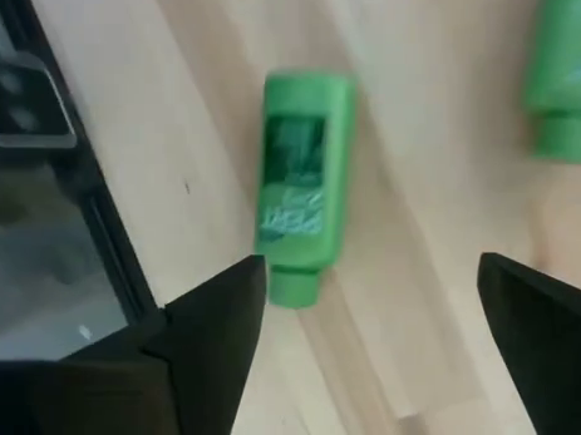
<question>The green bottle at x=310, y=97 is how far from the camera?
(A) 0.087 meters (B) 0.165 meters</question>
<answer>B</answer>
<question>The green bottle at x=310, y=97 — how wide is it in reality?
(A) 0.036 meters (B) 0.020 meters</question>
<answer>A</answer>
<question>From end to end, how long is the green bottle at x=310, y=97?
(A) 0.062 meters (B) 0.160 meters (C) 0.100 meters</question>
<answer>C</answer>
